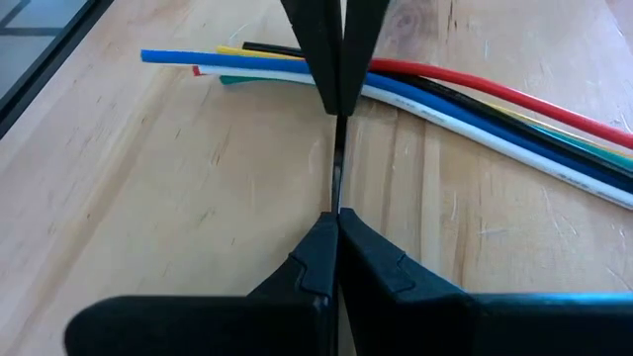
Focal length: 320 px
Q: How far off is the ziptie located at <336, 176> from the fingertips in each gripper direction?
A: 0.3 cm to the left; 1.6 cm up; 1.1 cm forward
